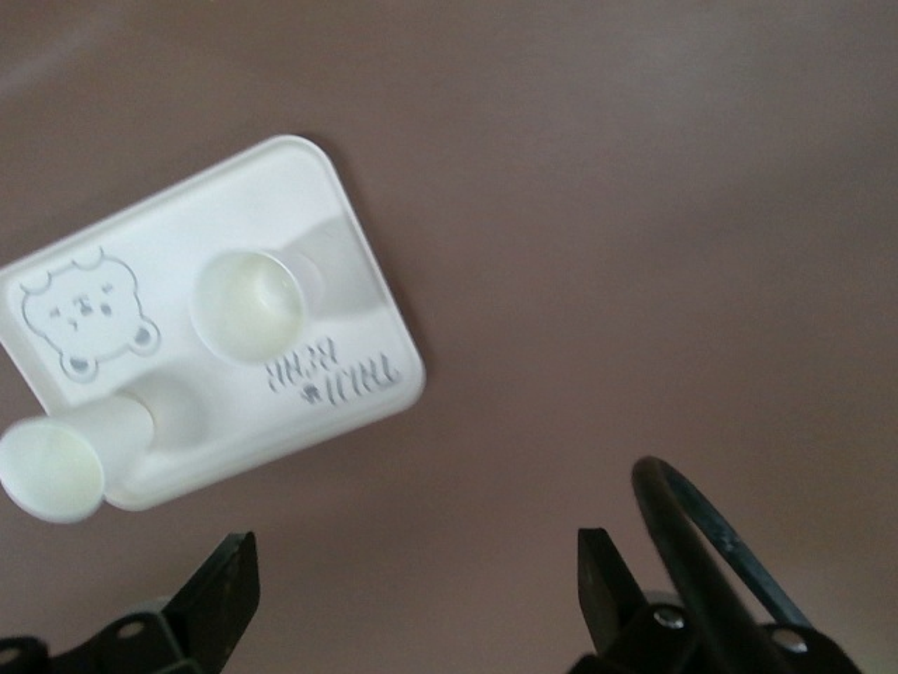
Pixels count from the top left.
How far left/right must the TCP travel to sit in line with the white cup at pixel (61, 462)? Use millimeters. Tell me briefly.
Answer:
From here, 259 millimetres to the left.
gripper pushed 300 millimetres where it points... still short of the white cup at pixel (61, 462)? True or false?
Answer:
false
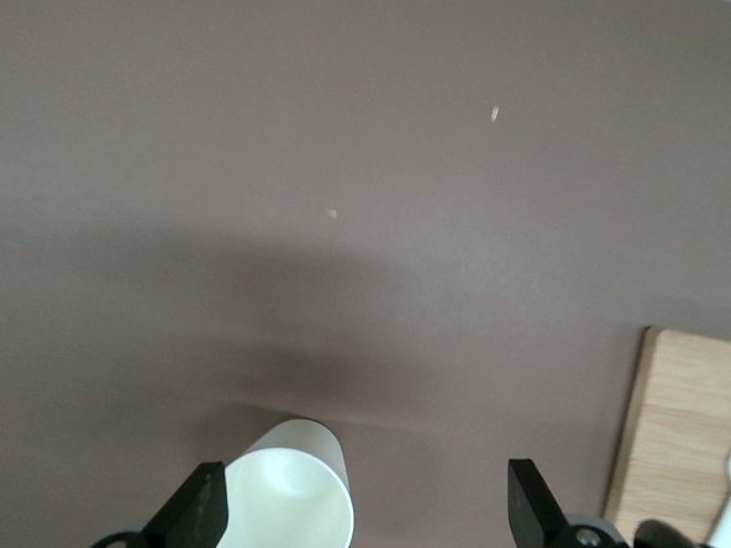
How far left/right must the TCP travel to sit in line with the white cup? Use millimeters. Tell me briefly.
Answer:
From here, 52 millimetres to the left.
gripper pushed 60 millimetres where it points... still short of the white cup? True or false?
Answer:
true
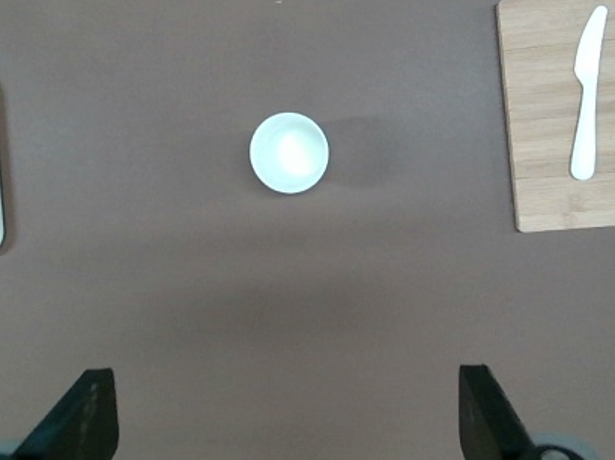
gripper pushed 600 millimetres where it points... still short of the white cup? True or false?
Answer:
false
